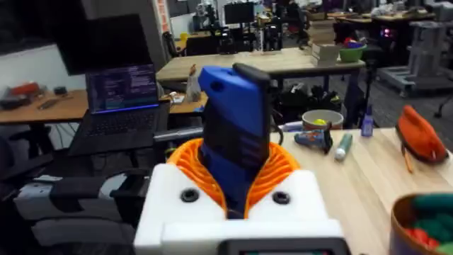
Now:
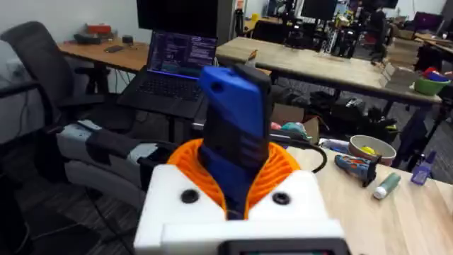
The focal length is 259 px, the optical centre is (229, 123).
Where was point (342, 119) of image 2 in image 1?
[293, 105]
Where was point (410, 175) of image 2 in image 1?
[359, 130]
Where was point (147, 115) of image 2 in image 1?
[105, 162]
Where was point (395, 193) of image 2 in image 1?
[352, 149]
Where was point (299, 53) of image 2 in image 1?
[235, 57]
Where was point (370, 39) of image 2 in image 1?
[292, 29]
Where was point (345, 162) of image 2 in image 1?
[304, 138]
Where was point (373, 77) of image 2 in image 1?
[305, 60]
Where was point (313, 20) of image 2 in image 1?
[238, 25]
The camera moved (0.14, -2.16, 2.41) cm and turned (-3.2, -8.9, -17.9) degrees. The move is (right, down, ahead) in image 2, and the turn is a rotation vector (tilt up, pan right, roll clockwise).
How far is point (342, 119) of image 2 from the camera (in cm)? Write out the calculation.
Match in image 1: (293, 105)
Lens distortion: small
With the camera's turn undone = (293, 105) rotated by (3.2, 8.9, 17.9) degrees = (342, 118)
Parallax in y = 118 - 119 = -1 px, too small to triangulate
Depth by eye: about 239.4 cm
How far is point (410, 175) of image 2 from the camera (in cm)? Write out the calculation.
Match in image 1: (359, 130)
Lens distortion: small
With the camera's turn undone = (359, 130) rotated by (3.2, 8.9, 17.9) degrees = (405, 166)
Parallax in y = 166 - 175 = -9 px, too small to triangulate
Depth by eye: about 80.8 cm
